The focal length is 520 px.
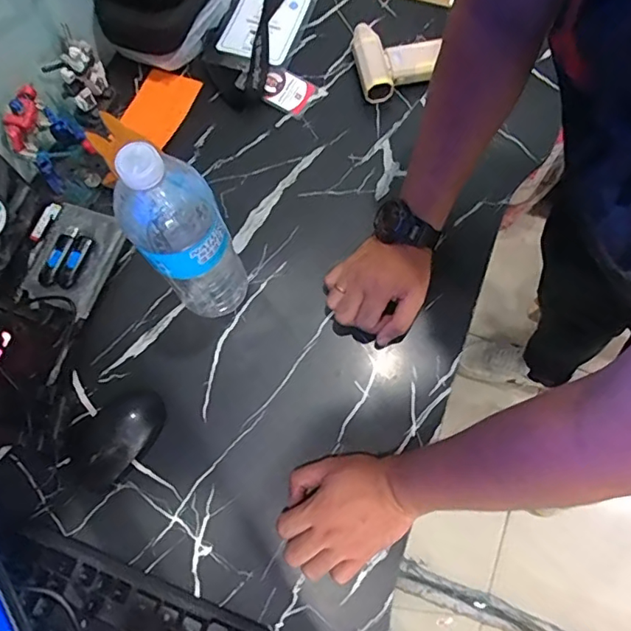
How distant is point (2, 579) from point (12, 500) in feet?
0.248

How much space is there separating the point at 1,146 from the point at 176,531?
1.566 ft

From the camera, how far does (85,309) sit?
585mm

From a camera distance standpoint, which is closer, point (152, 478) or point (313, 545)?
point (313, 545)

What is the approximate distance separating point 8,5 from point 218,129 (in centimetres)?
25.2

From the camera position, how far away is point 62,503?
0.540 meters

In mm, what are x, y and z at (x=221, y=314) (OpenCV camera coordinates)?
(-108, -1, 598)

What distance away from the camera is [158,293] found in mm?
611

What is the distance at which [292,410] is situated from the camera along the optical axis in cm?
56.7

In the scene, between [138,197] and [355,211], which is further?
[355,211]

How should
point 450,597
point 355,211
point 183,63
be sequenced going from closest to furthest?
point 355,211 < point 183,63 < point 450,597

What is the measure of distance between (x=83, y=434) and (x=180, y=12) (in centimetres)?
52.2

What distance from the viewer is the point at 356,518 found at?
0.486 meters

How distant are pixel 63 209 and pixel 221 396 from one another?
0.980 feet

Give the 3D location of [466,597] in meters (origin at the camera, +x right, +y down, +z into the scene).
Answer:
(0.347, 0.646, 1.191)

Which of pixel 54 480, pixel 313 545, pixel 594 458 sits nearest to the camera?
pixel 594 458

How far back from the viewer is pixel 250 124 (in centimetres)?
67.9

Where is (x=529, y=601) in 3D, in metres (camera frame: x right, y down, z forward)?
(0.492, 0.657, 1.194)

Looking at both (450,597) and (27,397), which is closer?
(27,397)

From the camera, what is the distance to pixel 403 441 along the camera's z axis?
1.793ft

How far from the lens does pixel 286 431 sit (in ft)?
1.842

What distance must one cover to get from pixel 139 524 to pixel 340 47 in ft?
2.111

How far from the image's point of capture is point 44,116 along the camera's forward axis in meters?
0.599
